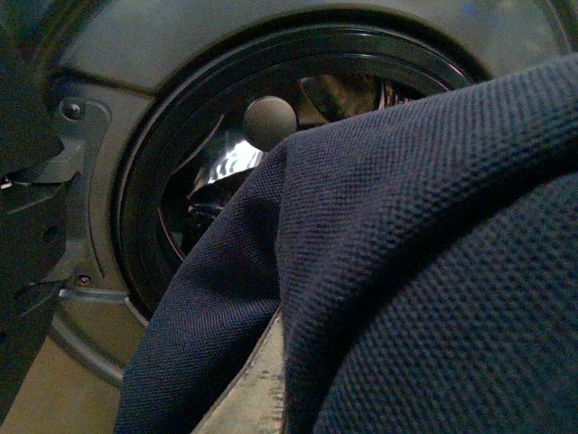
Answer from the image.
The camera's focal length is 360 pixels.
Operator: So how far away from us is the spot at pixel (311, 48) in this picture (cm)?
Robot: 26 cm
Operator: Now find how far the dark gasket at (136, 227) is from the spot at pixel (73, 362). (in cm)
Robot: 16 cm
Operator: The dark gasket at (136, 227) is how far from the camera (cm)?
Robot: 30 cm
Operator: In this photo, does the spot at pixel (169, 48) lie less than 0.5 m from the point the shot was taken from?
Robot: Yes
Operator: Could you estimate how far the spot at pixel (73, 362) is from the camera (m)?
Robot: 0.34 m
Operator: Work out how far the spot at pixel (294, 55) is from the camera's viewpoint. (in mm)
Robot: 263 mm
